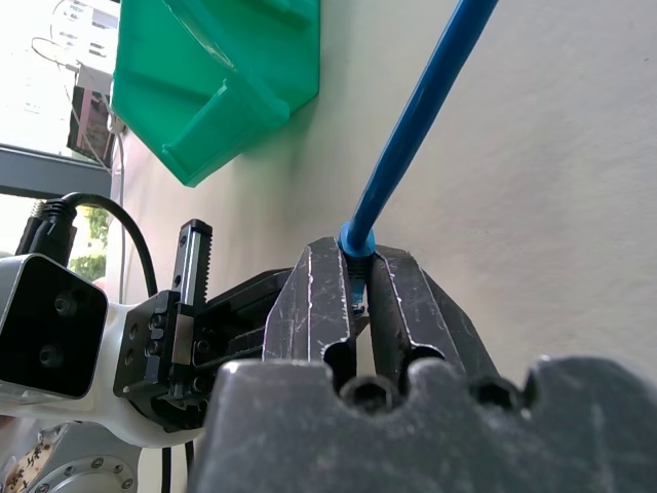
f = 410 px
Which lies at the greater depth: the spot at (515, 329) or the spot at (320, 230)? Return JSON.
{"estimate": "spot at (320, 230)"}
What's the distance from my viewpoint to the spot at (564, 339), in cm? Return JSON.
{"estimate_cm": 9.9}
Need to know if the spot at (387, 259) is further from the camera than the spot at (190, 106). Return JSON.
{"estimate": false}
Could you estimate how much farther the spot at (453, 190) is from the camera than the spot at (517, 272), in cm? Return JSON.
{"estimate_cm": 2.1}
